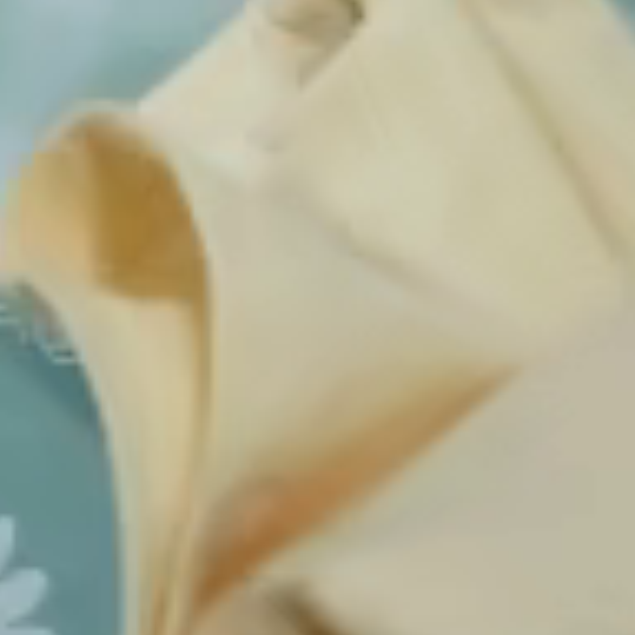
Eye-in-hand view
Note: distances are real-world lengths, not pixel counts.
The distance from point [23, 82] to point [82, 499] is 0.137 meters.
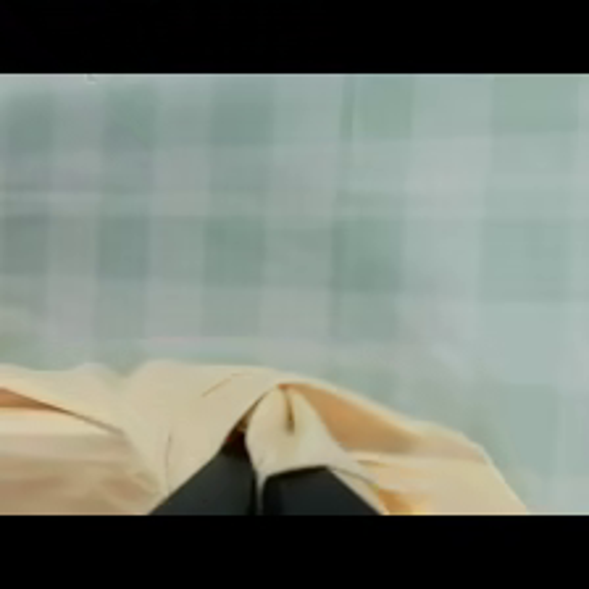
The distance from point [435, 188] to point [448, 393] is 0.108 meters.
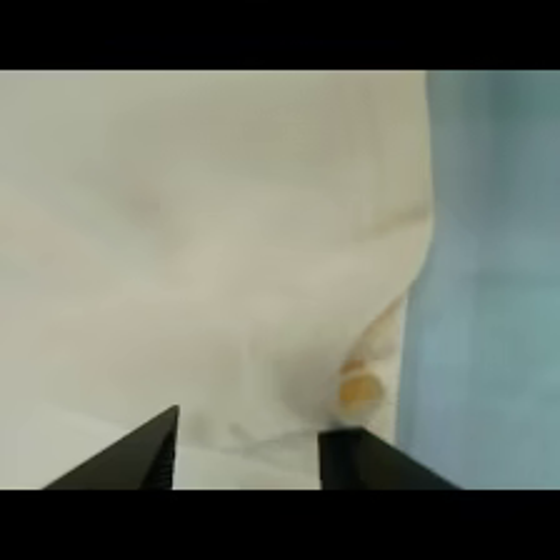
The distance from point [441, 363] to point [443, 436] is 0.031 meters.
